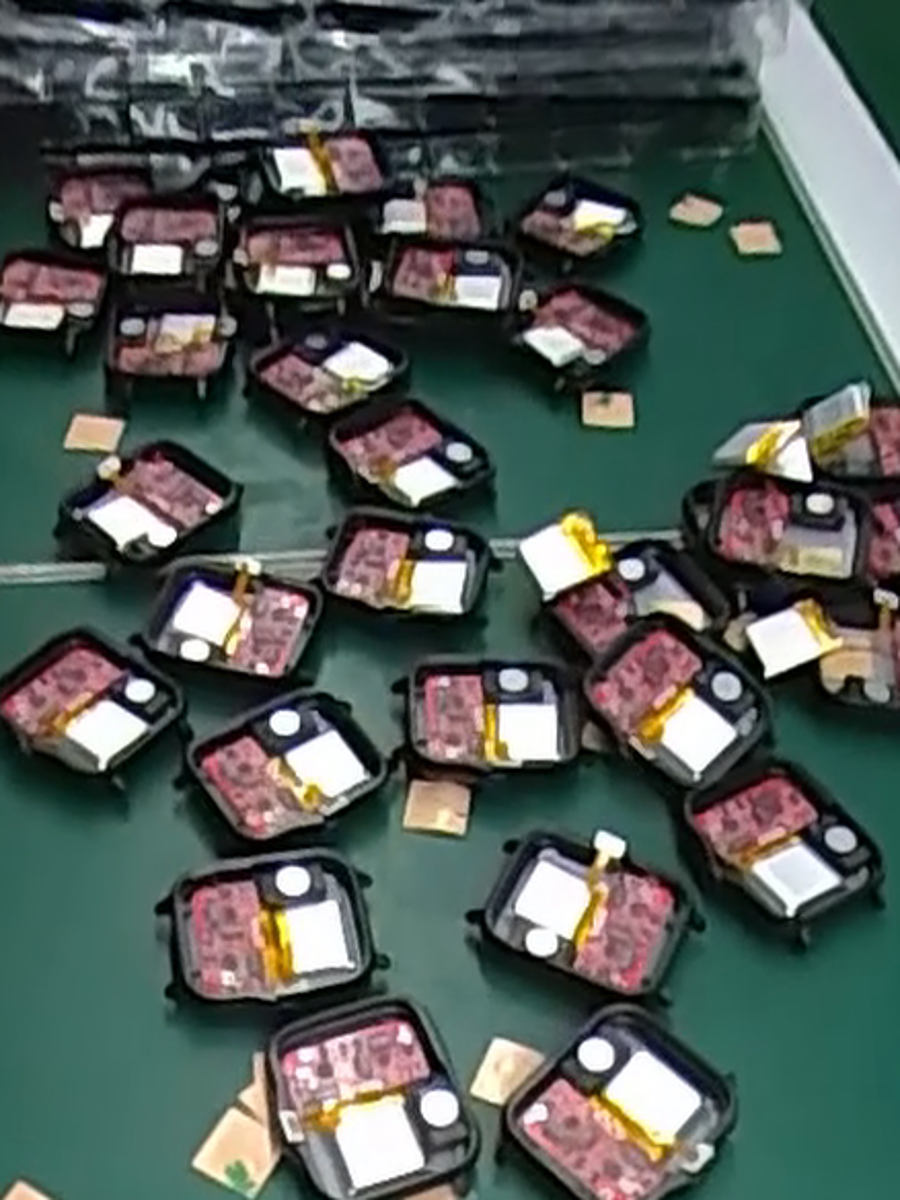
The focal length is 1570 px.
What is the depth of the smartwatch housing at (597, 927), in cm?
36.0
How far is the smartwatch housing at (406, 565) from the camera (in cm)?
42.8
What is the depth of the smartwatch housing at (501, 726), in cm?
39.7
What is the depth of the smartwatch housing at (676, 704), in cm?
39.6
